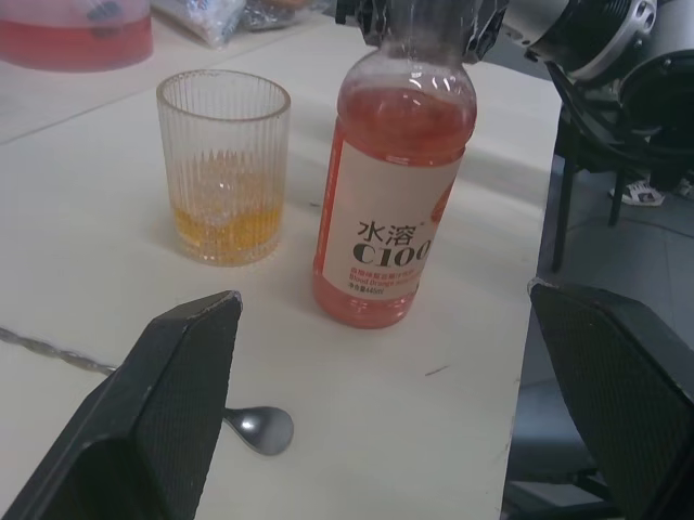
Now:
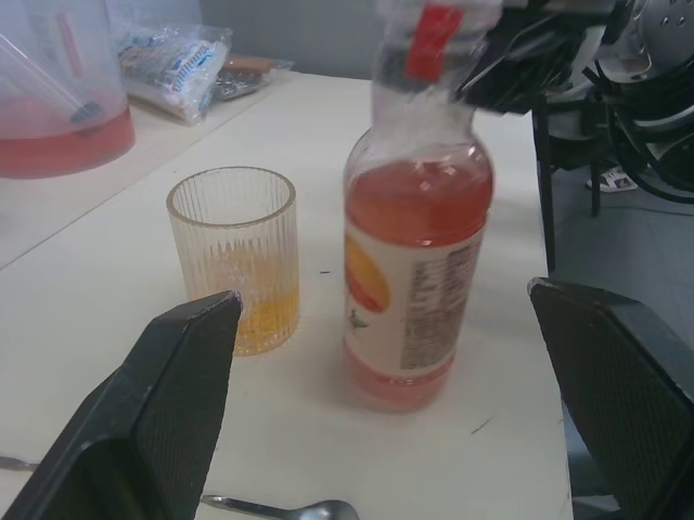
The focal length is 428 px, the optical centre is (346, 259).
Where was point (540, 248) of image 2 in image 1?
[539, 221]
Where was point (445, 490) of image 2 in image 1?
[386, 420]
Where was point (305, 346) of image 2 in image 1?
[279, 268]
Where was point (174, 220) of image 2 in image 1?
[161, 108]
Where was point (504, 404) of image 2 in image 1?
[465, 355]
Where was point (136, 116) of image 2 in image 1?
[156, 28]
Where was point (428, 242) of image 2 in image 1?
[406, 160]
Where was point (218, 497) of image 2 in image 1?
hidden
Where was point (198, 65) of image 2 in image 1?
out of view
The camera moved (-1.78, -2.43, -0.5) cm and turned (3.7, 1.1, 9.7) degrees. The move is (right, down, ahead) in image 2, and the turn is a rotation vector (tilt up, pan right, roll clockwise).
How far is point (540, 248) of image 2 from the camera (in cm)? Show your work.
In image 1: (539, 221)
Lens distortion: small
With the camera's turn undone = (539, 221) rotated by (-3.7, -1.1, -9.7) degrees = (521, 218)
Shift in y = 218 - 248 = -30 px
Pixels from centre = 218 - 259 = -41 px
Depth = (focal length * move down - pixels from centre * move ahead) / shift = (428 * (-2.43) - (-41) * (-0.5)) / (-30) = (-1040.04 - 20.5) / (-30) = -1060.54 / (-30) = 35.4 cm
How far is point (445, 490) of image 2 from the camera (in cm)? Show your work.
In image 1: (386, 420)
Lens distortion: small
With the camera's turn undone = (386, 420) rotated by (-3.7, -1.1, -9.7) degrees = (408, 443)
Shift in y = 443 - 490 = -47 px
Pixels from centre = 443 - 259 = 184 px
Depth = (focal length * move down - pixels from centre * move ahead) / shift = (428 * (-2.43) - 184 * (-0.5)) / (-47) = (-1040.04 - (-92)) / (-47) = -948.04 / (-47) = 20.2 cm
